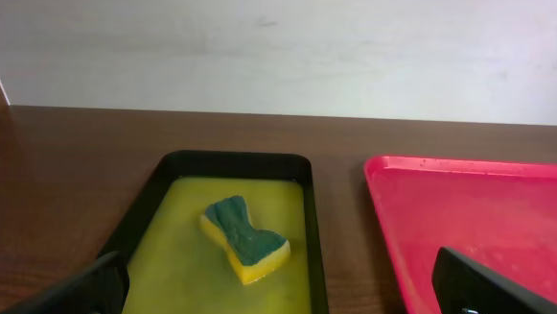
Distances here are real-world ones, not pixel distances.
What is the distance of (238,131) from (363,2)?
0.303m

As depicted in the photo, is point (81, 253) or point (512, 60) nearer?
point (81, 253)

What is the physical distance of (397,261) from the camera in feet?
0.962

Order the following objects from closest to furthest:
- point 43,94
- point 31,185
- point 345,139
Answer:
point 31,185, point 345,139, point 43,94

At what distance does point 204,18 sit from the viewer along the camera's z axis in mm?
530

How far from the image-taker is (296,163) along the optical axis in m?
0.403

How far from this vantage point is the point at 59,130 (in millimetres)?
529

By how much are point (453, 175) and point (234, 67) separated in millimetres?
405

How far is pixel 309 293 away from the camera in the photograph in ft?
0.896

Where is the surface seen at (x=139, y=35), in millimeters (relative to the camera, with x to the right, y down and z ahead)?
(-243, -213, 544)

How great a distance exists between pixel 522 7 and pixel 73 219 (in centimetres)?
74.0

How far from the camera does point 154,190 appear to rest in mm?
359

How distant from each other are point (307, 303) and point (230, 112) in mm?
427

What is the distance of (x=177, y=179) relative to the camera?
0.412 metres

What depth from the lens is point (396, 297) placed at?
0.274 metres

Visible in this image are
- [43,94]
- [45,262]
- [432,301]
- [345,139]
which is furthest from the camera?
[43,94]

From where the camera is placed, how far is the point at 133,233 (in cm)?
31.0

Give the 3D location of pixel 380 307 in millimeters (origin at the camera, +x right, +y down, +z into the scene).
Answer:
(88, 130, 265)

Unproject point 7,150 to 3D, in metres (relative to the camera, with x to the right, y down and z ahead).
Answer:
(-0.408, -0.010, 0.469)

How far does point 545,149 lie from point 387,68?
30.7 centimetres

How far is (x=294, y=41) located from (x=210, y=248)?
1.273ft

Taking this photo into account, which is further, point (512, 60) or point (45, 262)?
point (512, 60)

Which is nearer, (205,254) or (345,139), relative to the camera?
(205,254)
